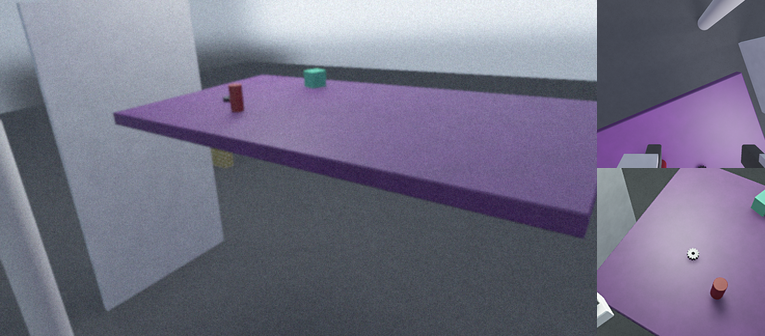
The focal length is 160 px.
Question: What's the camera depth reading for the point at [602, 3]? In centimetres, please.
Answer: Roughly 100.4 centimeters from the viewpoint.

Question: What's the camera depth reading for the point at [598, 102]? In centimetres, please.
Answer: Roughly 110.0 centimeters from the viewpoint.

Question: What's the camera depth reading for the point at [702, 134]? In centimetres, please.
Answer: Roughly 40.2 centimeters from the viewpoint.

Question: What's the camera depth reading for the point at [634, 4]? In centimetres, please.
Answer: Roughly 102.1 centimeters from the viewpoint.

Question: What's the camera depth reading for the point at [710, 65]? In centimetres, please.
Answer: Roughly 112.0 centimeters from the viewpoint.

